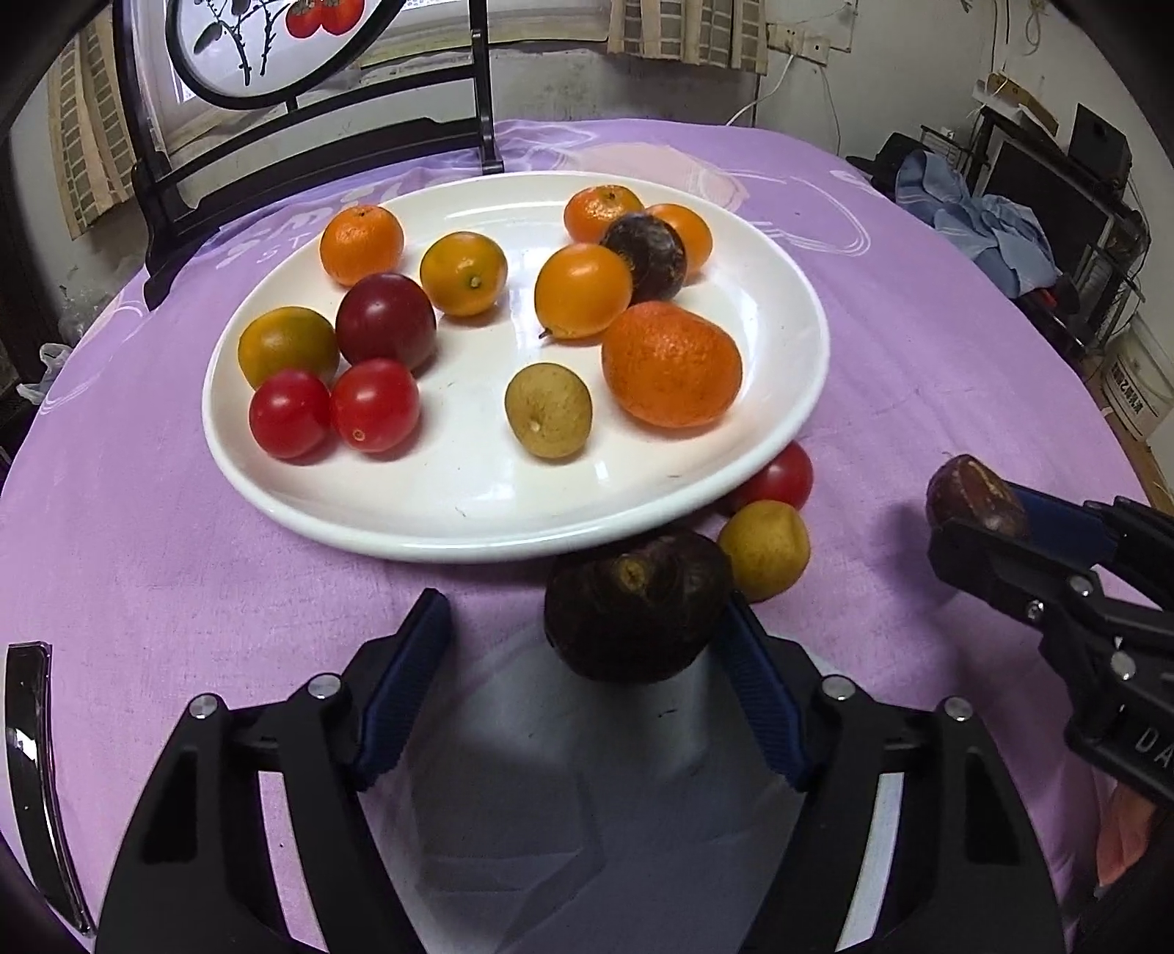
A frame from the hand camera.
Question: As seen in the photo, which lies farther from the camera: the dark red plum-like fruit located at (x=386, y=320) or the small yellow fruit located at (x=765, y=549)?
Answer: dark red plum-like fruit

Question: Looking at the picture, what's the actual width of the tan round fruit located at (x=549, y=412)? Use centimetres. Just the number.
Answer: 2.4

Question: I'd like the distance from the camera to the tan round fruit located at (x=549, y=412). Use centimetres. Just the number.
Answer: 12.3

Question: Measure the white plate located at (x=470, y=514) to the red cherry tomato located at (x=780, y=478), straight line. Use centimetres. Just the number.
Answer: 9.0

